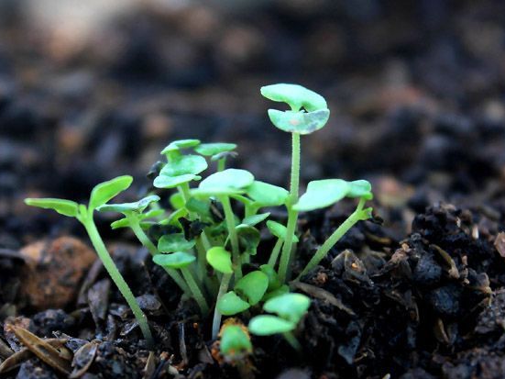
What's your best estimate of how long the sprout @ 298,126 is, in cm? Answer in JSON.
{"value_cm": 2.5}

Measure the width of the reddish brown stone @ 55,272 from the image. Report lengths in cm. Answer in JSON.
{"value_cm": 1.1}

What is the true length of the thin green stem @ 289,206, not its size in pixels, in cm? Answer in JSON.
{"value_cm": 1.9}

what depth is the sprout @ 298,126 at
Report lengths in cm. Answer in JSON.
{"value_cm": 11.5}

